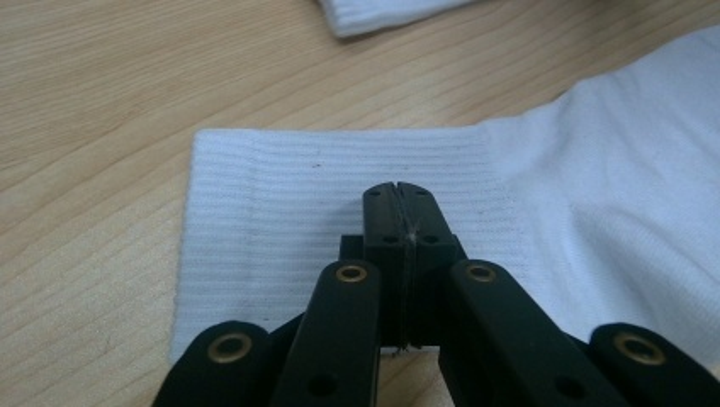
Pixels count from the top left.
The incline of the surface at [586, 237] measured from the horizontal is 3°.
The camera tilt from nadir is 25°.
